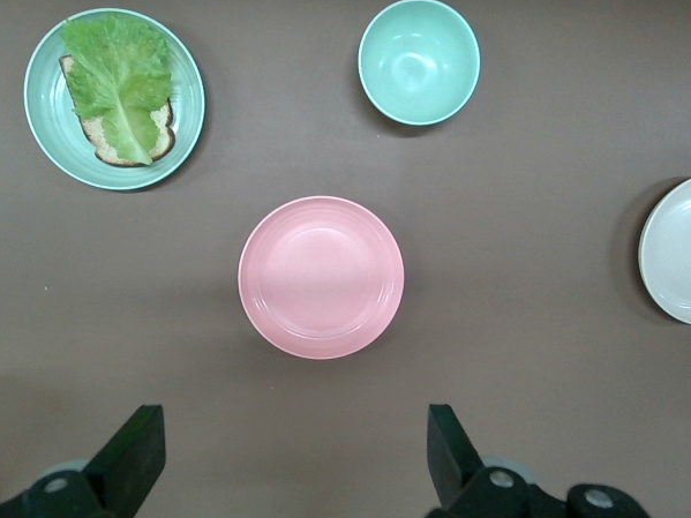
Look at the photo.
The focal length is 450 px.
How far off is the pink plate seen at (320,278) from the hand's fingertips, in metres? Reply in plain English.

Measured at the fingertips, my distance to the pink plate seen at (320,278) is 0.394 m.

